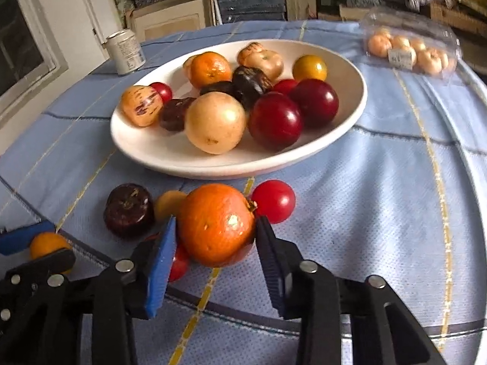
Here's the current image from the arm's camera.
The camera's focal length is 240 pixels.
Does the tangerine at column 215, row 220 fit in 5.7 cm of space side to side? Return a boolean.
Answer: True
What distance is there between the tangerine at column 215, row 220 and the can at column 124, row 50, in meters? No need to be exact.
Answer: About 0.42 m
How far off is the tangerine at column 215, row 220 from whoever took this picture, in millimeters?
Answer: About 108 mm
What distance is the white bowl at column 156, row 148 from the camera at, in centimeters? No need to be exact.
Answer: About 20 cm
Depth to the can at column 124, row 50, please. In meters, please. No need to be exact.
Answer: About 0.40 m
